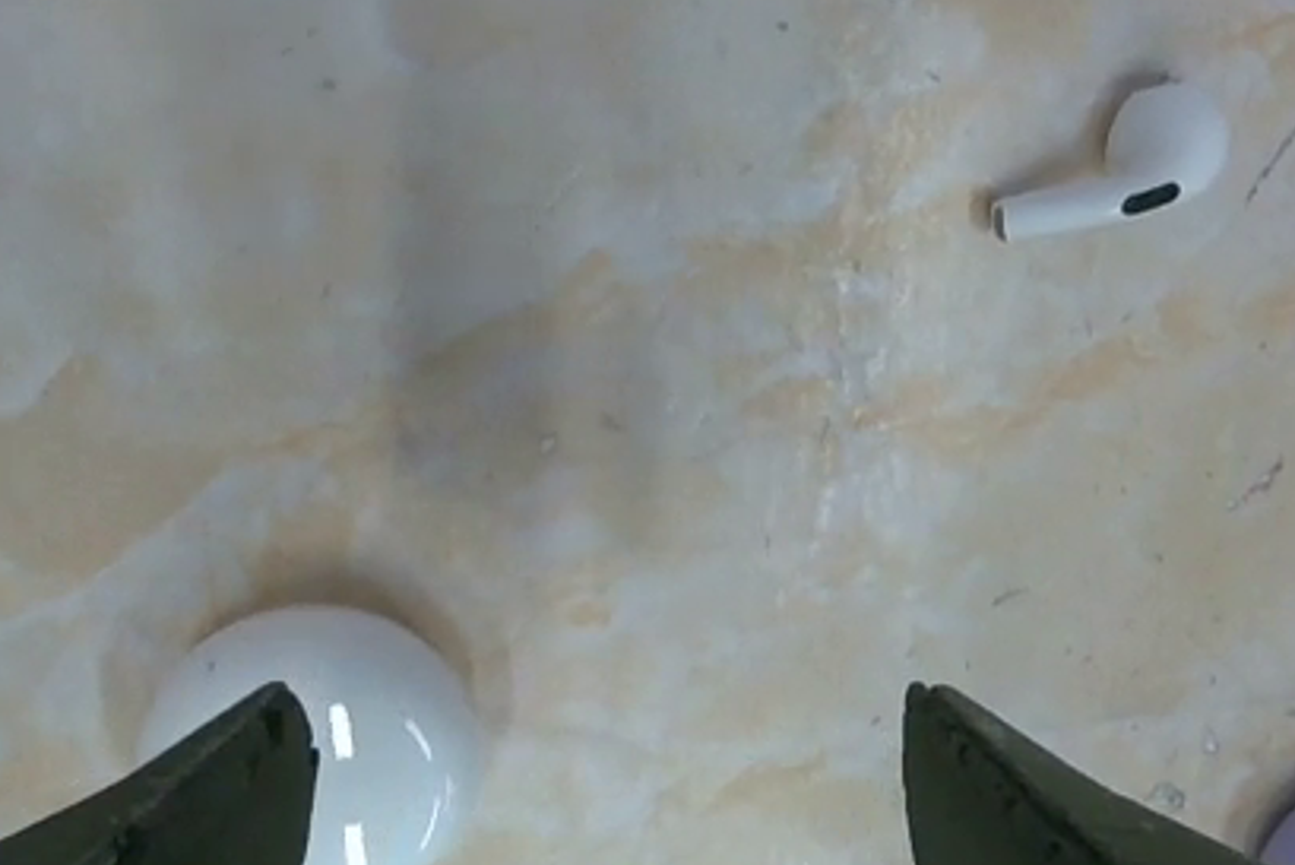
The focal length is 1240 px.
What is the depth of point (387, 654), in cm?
18.5
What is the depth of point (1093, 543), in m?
0.21
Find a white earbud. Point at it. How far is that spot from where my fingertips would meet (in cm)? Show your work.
Where the fingertips would meet: at (609, 719), depth ≈ 14.9 cm
White earbud: at (1166, 144), depth ≈ 16.8 cm
Forward = object depth − fingertip depth = 16.8 − 14.9 = 1.9 cm
Right of the fingertips ≈ 7.6 cm
Down from the fingertips ≈ -7.6 cm
Straight-line distance = √(forward² + right² + down²) = √(1.9² + 7.6² + (-7.6)²) = 10.9 cm
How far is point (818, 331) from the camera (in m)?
0.18
